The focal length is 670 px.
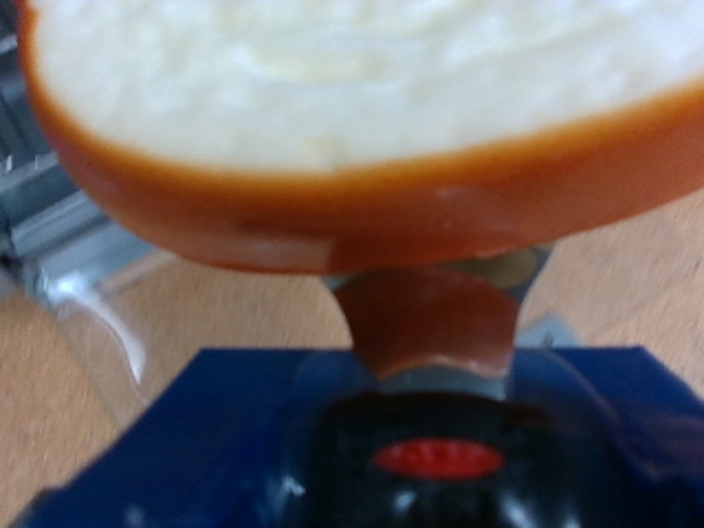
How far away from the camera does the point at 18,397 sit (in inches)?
14.71

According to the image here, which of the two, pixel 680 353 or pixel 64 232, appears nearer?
pixel 64 232

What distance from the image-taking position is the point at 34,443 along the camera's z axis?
0.366 meters

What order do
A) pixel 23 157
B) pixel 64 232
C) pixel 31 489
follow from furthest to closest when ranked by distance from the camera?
pixel 31 489, pixel 64 232, pixel 23 157

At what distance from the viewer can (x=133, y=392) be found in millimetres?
373

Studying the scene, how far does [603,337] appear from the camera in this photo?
38.0 centimetres

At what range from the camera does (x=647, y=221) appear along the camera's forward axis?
15.85 inches

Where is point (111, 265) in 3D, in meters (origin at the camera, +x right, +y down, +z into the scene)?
(-0.123, 0.001, 0.329)

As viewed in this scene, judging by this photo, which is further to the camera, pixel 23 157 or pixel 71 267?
pixel 71 267

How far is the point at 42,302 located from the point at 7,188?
6.7cm

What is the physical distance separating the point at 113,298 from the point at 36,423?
7.8cm

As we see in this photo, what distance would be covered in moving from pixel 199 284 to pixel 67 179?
114 millimetres

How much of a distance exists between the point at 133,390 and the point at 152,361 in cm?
1.8

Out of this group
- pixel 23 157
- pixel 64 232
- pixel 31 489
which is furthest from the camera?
pixel 31 489

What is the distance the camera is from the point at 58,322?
0.387 meters

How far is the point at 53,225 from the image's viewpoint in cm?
31.5

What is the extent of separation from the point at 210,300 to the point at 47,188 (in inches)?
4.73

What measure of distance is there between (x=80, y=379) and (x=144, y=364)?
0.035 metres

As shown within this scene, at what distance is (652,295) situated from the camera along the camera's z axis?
388 millimetres

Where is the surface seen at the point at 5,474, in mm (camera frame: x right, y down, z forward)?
(-191, 113, 361)

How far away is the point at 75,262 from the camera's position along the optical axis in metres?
0.325

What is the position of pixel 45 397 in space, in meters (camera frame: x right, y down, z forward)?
(-0.175, 0.074, 0.373)
